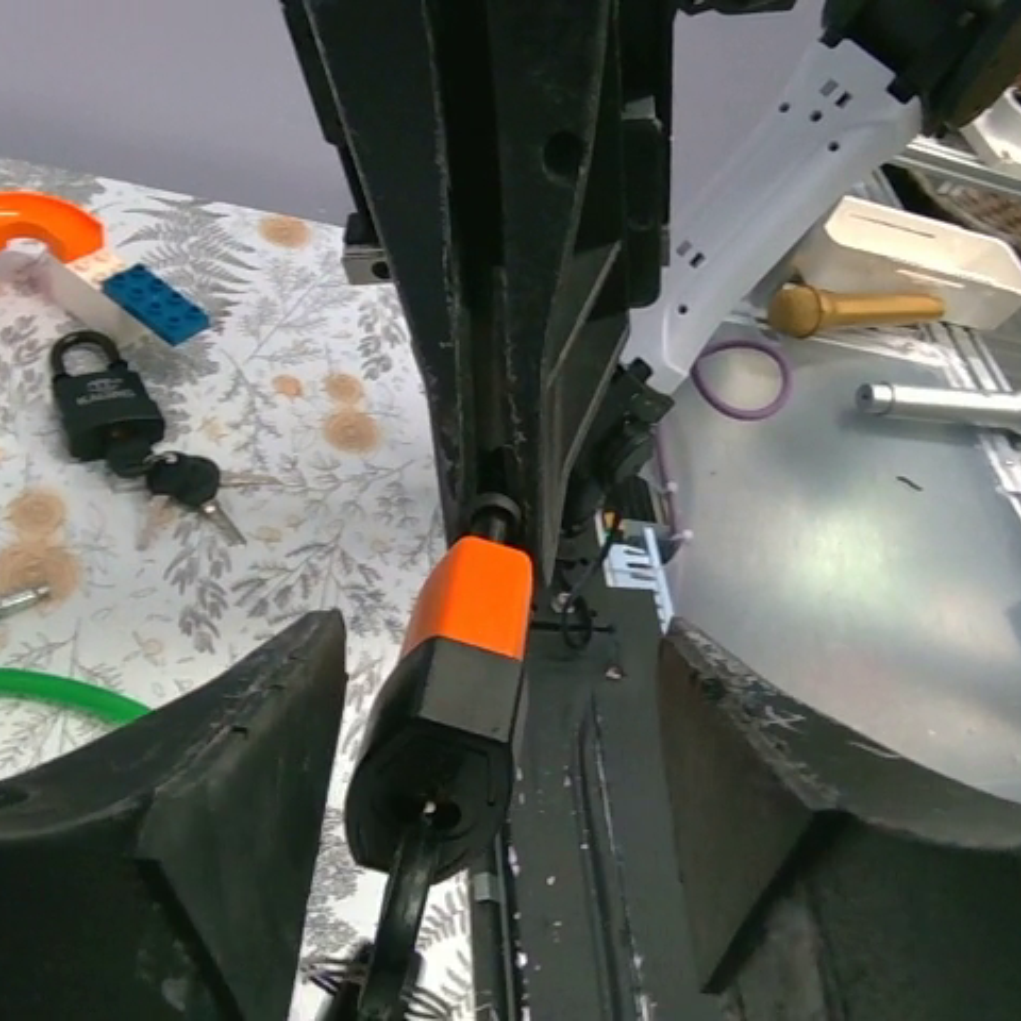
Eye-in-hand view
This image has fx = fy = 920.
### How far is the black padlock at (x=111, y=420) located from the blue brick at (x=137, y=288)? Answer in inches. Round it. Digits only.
4

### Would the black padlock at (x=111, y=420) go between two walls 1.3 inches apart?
Nope

